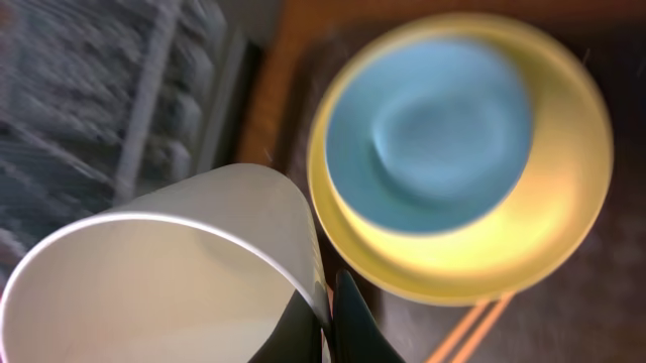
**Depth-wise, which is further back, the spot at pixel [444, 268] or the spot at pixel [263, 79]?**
the spot at pixel [263, 79]

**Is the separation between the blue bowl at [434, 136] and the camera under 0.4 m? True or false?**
true

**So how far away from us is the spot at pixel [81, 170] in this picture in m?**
0.447 m

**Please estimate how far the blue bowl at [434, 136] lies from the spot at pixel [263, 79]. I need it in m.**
0.175 m

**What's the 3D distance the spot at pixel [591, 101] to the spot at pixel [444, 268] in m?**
0.129 m

